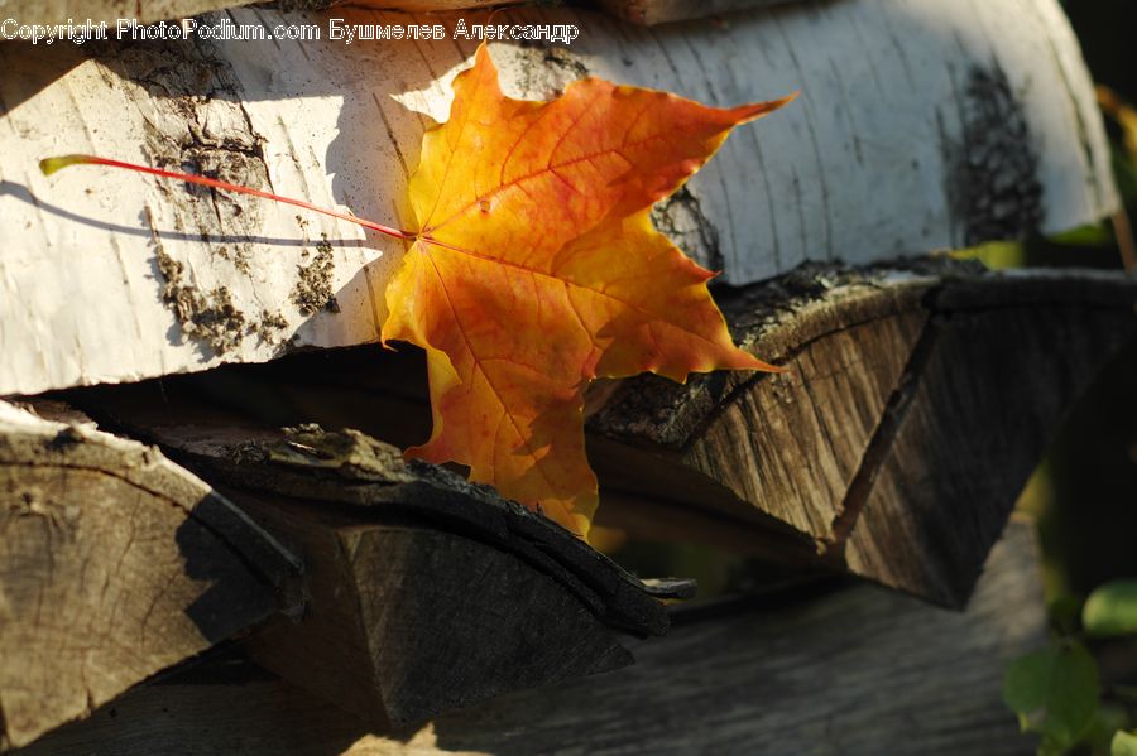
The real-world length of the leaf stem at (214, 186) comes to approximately 0.099 metres.
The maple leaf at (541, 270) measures 0.122 metres across.
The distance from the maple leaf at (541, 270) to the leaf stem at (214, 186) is 0.098 metres.
